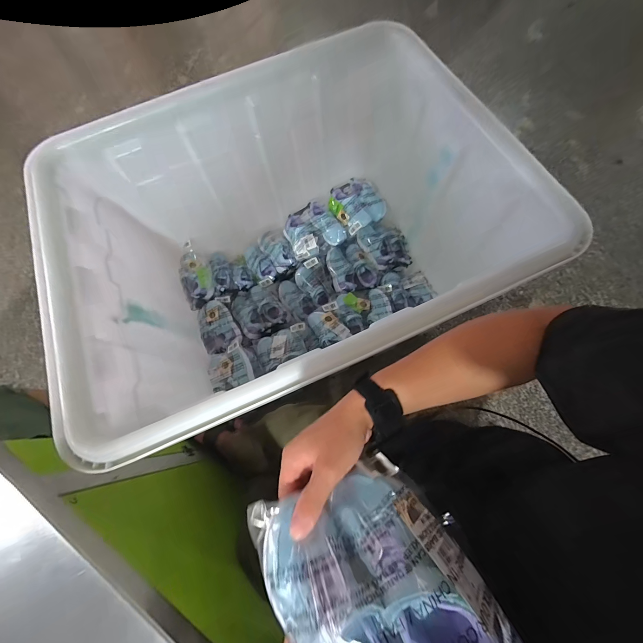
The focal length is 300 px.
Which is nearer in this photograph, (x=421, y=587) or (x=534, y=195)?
(x=421, y=587)

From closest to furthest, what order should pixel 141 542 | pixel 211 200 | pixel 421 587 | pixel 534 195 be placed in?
pixel 421 587, pixel 141 542, pixel 534 195, pixel 211 200

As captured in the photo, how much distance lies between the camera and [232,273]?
111.1cm

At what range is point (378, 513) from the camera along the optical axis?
0.270 m

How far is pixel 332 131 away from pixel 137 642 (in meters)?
1.117

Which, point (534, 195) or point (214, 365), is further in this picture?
point (214, 365)

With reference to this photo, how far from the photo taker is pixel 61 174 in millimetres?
703

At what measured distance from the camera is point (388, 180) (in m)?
0.945

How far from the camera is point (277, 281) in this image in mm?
1059

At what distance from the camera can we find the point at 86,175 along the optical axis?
28.90 inches

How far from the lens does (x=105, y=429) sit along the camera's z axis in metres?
0.497

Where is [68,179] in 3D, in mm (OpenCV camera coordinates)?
(-613, -344, 717)

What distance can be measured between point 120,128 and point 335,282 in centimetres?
70.6

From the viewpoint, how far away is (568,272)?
1.250m

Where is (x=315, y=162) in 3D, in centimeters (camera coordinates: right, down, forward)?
(-2.0, -51.3, 95.7)

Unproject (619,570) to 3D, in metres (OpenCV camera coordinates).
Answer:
(0.323, 0.270, 0.322)

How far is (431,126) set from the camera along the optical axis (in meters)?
0.709

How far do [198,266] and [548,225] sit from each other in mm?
994

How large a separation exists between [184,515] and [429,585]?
22.44 inches

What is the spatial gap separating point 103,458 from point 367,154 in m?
1.025

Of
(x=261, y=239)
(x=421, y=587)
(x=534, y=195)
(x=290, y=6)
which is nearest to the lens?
(x=421, y=587)

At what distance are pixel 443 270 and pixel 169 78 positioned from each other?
199.9 centimetres
